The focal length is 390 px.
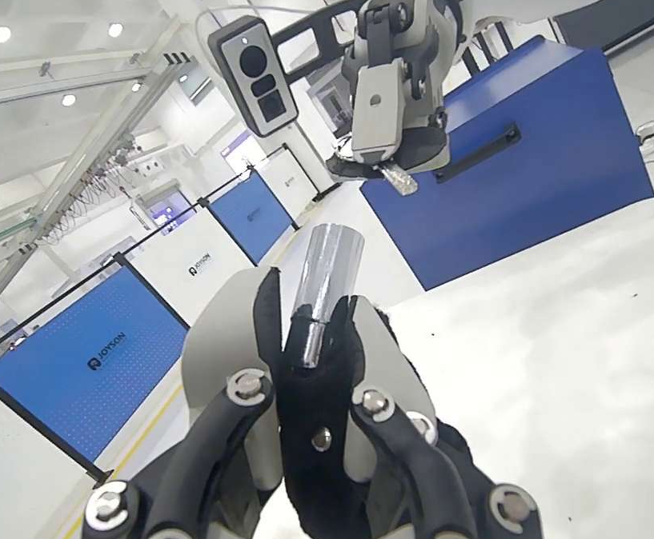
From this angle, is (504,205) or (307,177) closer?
(504,205)

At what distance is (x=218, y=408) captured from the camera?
80 millimetres

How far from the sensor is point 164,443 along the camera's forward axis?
96.95 inches

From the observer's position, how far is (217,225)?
468.7cm

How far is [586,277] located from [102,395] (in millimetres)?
3206

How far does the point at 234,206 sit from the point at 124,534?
5164 millimetres

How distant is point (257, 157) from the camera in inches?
247.79

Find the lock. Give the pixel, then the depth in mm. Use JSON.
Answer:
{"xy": [328, 277], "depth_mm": 128}

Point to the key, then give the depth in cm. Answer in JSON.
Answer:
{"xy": [401, 180], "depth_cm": 17.8}

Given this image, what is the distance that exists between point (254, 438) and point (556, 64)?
69.7 cm

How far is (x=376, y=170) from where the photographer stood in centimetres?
18.1

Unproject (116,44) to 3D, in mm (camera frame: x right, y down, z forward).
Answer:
(-2888, -3100, 5295)

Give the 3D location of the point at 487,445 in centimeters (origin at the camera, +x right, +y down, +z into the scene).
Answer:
(16.0, 17.5, 36.6)

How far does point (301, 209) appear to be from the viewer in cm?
638.1

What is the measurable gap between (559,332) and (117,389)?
3.237 m

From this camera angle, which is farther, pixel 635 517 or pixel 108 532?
pixel 635 517

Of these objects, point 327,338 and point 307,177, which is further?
point 307,177

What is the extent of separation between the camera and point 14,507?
81.69 inches

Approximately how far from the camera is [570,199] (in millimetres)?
628
